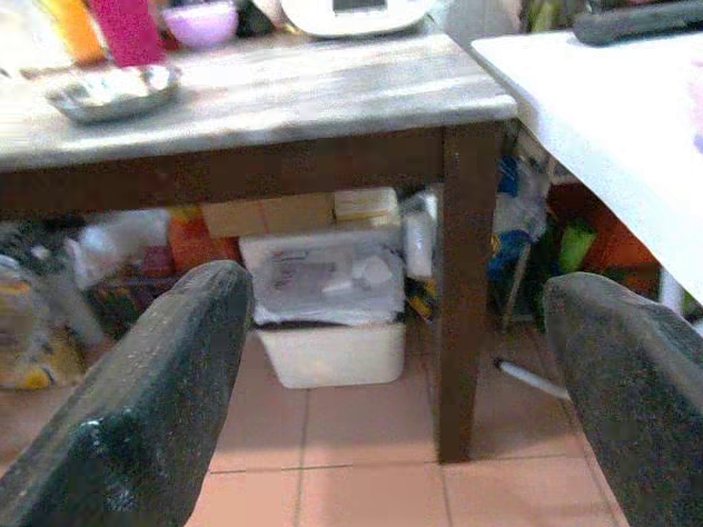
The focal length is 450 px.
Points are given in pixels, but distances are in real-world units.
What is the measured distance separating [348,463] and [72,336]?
75.4 cm

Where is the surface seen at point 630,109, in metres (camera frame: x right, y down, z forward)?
(0.244, -0.135, 0.394)

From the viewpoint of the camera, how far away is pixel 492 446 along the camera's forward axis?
36.10 inches

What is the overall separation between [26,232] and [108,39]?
2.264ft

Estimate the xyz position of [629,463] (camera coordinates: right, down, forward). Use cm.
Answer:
(4.5, 3.2, 7.4)

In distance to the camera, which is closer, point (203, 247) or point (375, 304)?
point (375, 304)

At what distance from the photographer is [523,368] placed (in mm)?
1054

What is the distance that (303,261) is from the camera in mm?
1012

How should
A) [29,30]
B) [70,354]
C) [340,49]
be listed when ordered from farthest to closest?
[70,354] > [29,30] > [340,49]

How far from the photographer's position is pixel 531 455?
0.894 meters

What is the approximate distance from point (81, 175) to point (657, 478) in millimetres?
563

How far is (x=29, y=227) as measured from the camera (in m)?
1.195

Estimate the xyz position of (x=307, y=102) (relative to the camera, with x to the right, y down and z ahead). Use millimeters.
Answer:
(-48, -176, 493)

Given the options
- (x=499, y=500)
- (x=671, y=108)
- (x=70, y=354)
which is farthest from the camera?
(x=70, y=354)

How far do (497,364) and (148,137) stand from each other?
0.886 metres

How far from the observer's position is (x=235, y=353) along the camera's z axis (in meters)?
0.091

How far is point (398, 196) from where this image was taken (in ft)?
3.709

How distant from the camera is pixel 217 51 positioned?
0.810 meters

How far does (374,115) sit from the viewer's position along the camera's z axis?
0.439 metres

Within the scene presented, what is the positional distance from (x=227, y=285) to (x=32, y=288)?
3.644 feet

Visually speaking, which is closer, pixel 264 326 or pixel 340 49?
pixel 340 49

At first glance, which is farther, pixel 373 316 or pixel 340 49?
pixel 373 316

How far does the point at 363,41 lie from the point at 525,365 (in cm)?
78.6
